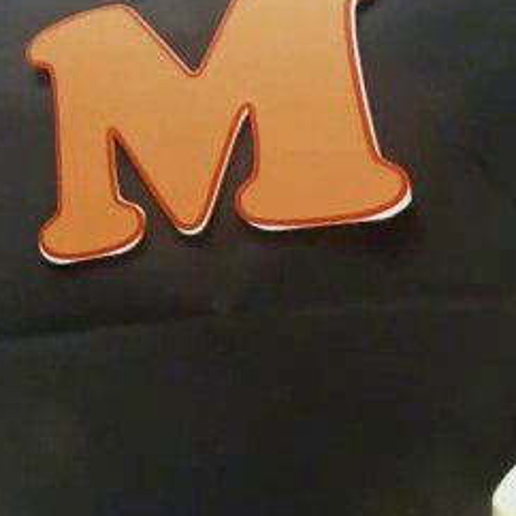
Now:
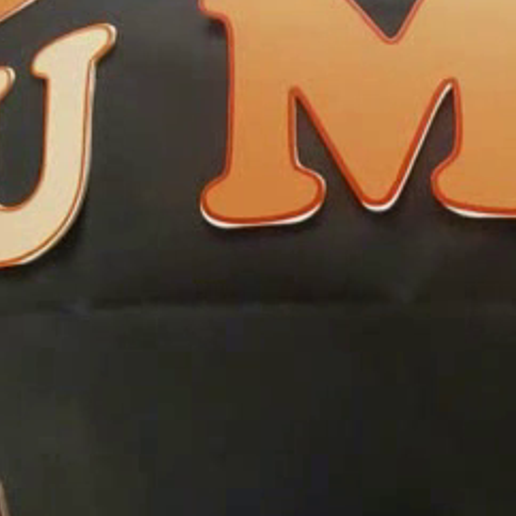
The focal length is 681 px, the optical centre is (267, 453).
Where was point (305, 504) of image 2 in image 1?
[162, 506]
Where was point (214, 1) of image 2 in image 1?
[40, 50]
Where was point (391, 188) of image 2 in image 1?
[201, 212]
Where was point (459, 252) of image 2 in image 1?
[270, 262]
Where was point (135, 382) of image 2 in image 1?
[0, 411]
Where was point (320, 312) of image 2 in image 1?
[151, 331]
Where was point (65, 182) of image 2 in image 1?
out of view
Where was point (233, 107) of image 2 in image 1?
[60, 150]
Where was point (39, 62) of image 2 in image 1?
out of view
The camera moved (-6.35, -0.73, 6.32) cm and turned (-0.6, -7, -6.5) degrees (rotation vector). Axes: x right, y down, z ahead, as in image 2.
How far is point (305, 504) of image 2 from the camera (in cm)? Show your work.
Same point in image 1: (162, 506)
Lens distortion: too large to triangulate
Depth by eye ≈ 62.6 cm
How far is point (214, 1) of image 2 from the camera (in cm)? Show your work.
Same point in image 1: (40, 50)
Lens distortion: too large to triangulate
Depth by eye ≈ 55.2 cm
